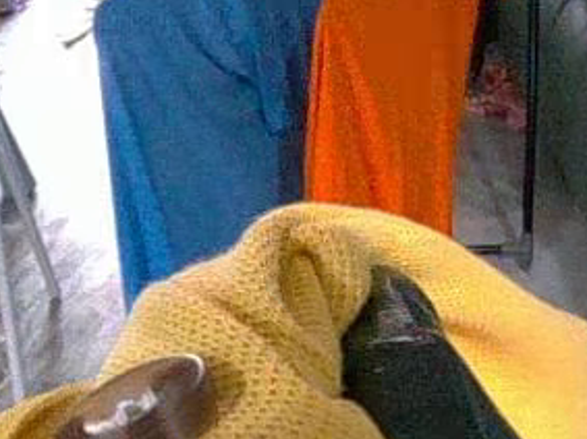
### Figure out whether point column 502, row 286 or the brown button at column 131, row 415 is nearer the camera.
the brown button at column 131, row 415

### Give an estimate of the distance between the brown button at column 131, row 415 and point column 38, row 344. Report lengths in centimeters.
132.0 cm

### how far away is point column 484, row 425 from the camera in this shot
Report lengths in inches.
2.6 in

